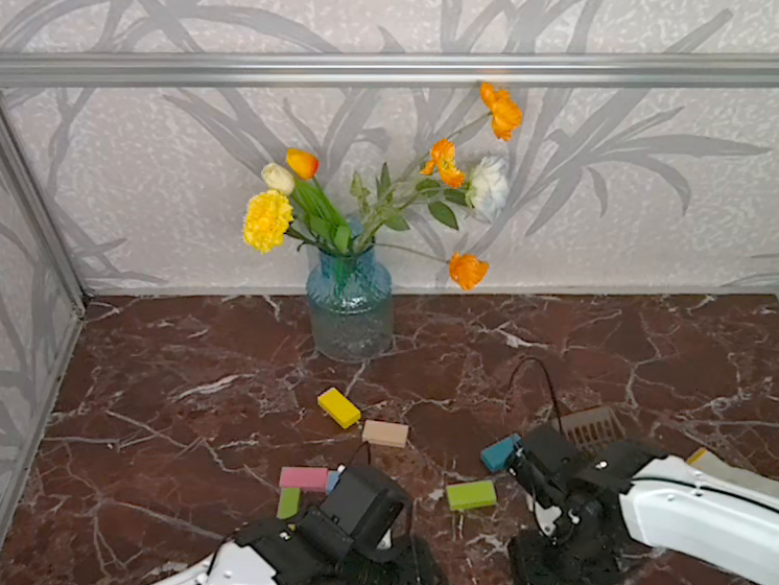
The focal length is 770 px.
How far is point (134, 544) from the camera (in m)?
0.96
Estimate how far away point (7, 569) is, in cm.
93.8
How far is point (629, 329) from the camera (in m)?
1.19
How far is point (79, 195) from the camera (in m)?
1.13
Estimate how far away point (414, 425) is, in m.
1.07
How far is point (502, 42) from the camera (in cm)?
96.3
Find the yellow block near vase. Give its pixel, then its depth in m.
(334, 402), 1.092 m
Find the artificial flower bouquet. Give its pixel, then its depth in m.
(285, 209), 0.924 m
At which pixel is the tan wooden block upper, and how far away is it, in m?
(379, 434), 1.059 m
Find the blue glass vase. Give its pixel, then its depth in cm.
(350, 298), 105.9 cm
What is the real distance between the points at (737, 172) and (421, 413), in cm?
57.5
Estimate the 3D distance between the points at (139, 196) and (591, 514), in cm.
82.4
